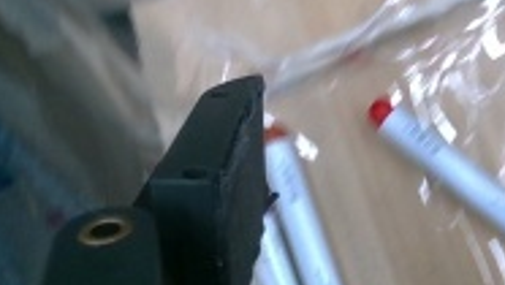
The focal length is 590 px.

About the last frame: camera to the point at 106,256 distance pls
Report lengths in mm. Approximately 68 millimetres.
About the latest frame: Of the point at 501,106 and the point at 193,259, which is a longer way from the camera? It's the point at 501,106.
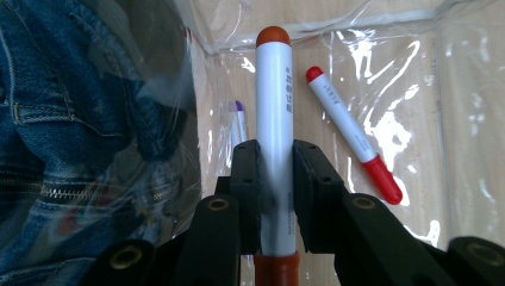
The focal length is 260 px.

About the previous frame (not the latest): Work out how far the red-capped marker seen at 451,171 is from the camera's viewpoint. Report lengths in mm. The depth is 247 millimetres.
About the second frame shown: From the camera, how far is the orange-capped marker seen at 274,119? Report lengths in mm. It's 106 millimetres away.
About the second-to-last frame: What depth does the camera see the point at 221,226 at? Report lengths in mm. Around 74 millimetres.
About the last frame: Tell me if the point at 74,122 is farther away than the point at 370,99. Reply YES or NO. NO
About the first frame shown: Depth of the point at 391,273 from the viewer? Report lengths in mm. 257 millimetres from the camera.
